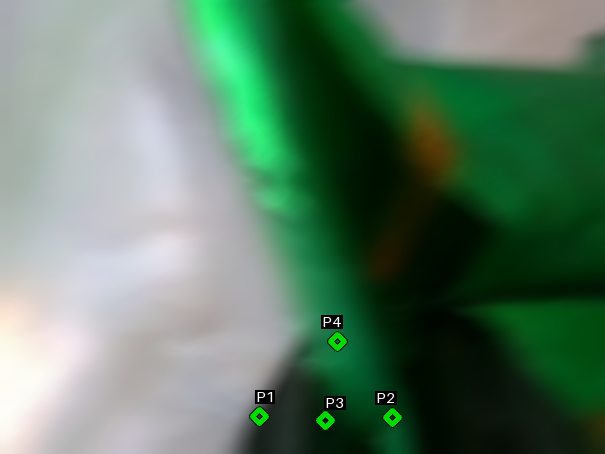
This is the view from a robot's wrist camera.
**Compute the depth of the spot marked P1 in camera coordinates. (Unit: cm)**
6.4

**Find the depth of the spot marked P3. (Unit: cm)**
6.1

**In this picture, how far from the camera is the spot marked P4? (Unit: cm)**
6.2

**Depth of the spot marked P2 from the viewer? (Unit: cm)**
6.0

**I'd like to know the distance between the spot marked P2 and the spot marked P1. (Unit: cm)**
1.7

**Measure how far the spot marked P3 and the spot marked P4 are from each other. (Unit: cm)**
0.9

